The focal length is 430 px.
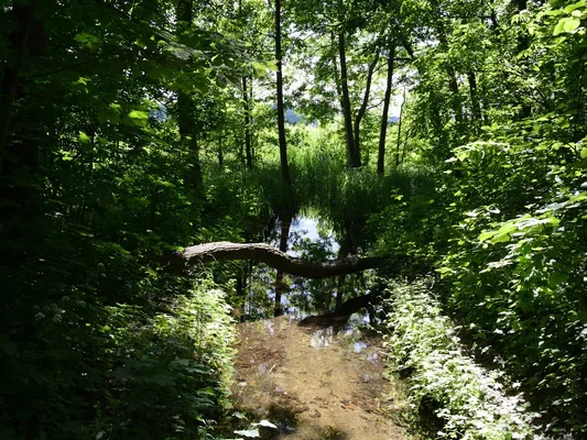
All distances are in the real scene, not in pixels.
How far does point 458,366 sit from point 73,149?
3948 millimetres

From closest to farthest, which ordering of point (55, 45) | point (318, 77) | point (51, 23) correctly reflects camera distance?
point (51, 23), point (55, 45), point (318, 77)

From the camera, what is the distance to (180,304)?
504 centimetres

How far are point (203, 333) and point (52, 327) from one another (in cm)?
212

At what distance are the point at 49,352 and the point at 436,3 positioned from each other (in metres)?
8.75

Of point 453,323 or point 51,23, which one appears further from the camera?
point 453,323

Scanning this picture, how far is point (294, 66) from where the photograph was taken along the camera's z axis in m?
17.3

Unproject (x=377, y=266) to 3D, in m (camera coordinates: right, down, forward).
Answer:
(1.57, 0.88, 7.96)

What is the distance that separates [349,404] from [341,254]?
220 inches

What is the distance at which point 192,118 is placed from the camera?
7.49m

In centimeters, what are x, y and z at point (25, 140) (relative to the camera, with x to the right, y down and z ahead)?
(-177, -53, 284)

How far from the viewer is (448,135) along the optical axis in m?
8.16

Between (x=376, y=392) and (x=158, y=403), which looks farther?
(x=376, y=392)

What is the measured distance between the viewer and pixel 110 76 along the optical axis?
2.63 meters

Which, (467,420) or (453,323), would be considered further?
(453,323)

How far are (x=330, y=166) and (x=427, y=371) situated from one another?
11.7 meters

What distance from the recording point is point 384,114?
16061 mm

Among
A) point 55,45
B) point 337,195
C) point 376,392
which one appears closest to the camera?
point 55,45

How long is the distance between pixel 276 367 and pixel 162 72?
12.0 ft

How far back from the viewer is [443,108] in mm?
8232

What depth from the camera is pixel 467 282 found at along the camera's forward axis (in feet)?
10.6

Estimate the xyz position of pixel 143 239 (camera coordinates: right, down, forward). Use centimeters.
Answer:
(-165, 21, 473)

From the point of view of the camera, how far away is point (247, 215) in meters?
10.8
